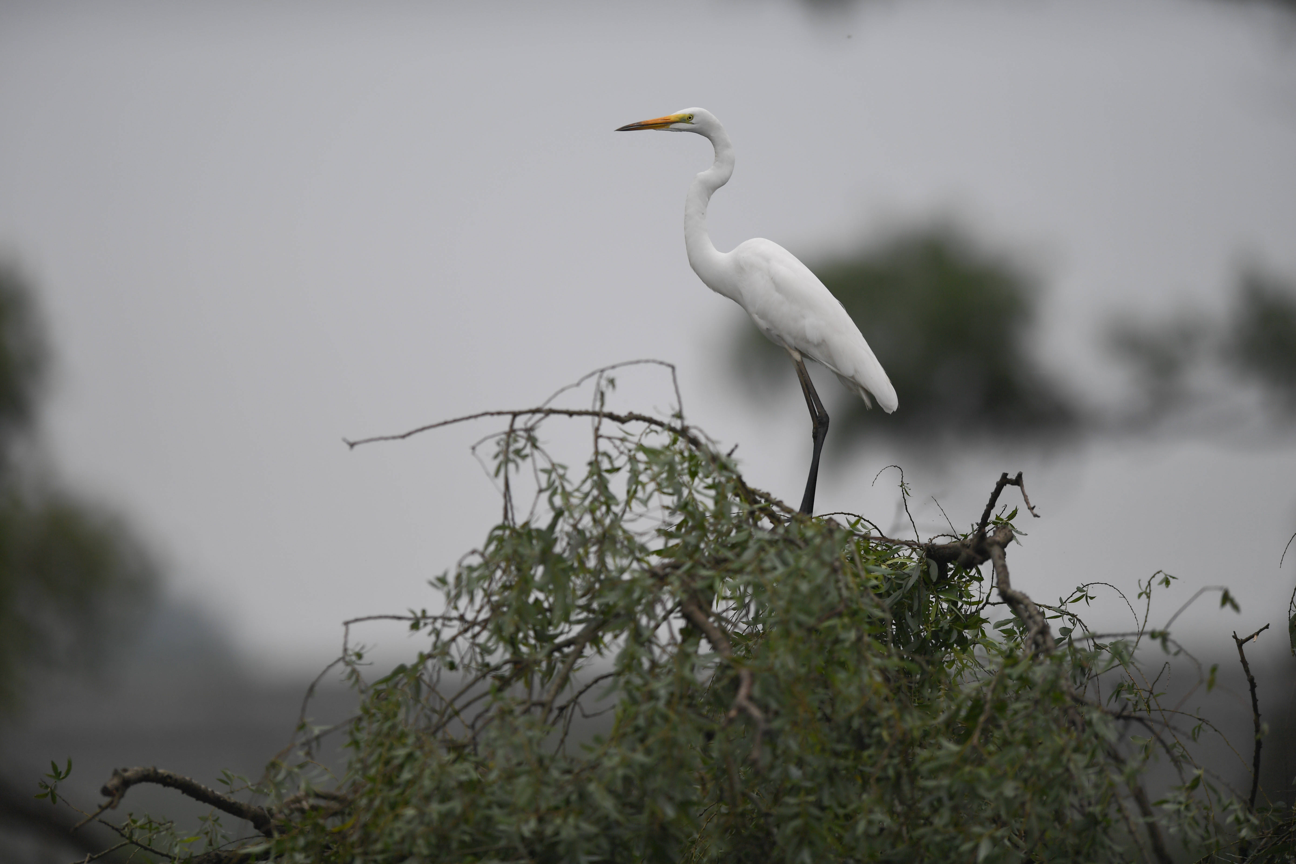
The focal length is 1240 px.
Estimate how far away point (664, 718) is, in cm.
127.5
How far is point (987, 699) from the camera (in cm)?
137.1
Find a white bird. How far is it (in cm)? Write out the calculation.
Location: (777, 290)
Opposite edges: (664, 119), (885, 411)
Size in pixels = sqrt((885 - 664)^2 + (411 - 119)^2) = 366 px
Physical size ≈ 74.0 cm
Distance = focal length * physical size / size in pixels = 1240 * 74.0 / 366 = 250.7 cm
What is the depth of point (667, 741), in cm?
126.0
